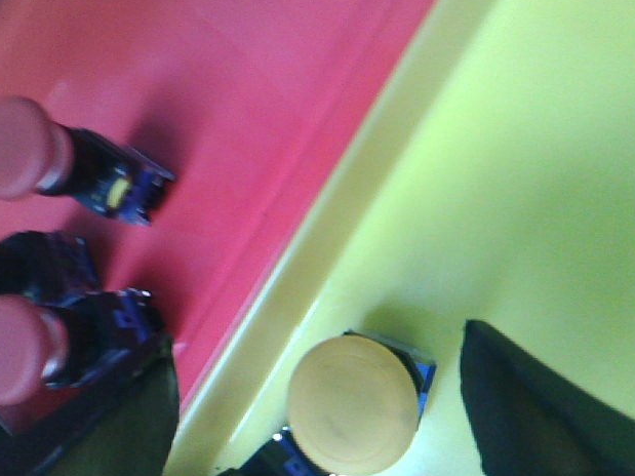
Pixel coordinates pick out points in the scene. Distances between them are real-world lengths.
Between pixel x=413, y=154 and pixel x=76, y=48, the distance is twenty centimetres.
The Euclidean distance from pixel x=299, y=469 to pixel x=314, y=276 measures eight centimetres.
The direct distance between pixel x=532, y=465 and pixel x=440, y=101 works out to seventeen centimetres.
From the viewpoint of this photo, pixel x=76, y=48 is twenty-eight centimetres away.
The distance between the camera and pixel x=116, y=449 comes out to eight centimetres.
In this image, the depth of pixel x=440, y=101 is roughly twenty-two centimetres.
